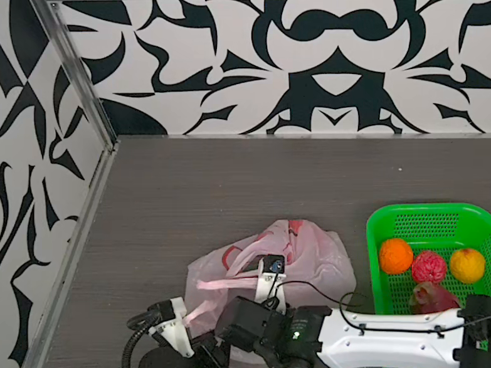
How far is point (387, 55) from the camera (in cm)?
111.2
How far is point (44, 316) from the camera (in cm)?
97.9
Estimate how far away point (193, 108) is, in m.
1.223
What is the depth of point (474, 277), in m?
0.936
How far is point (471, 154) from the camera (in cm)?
126.9
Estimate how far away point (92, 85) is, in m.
1.159
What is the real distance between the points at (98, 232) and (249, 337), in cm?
62.5
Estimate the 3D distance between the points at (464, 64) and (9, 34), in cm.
96.4
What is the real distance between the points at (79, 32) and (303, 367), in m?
0.897
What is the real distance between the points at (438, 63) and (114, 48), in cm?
75.0
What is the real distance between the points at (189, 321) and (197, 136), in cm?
72.1
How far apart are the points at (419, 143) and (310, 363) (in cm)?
80.9
